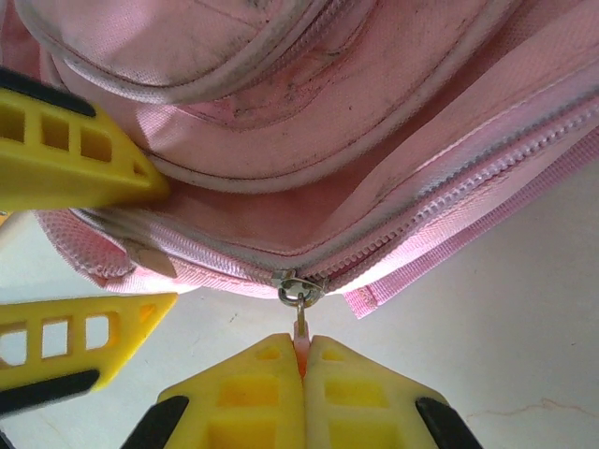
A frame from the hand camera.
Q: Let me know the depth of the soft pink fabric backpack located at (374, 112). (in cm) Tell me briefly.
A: It's roughly 11.5 cm from the lens.
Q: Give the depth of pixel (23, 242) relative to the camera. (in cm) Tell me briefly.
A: It's 32.2 cm away.
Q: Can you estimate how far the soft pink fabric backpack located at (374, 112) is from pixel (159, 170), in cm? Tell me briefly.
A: Estimated: 7.9 cm.
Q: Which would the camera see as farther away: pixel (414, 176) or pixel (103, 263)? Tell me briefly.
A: Pixel (103, 263).
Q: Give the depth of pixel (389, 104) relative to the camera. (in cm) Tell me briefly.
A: 11.3 cm or so.
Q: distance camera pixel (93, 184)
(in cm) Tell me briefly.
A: Roughly 11.4 cm.
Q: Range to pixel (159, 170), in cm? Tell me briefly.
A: About 13.5 cm.
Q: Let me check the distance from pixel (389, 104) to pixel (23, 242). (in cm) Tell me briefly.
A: I'd say 34.5 cm.
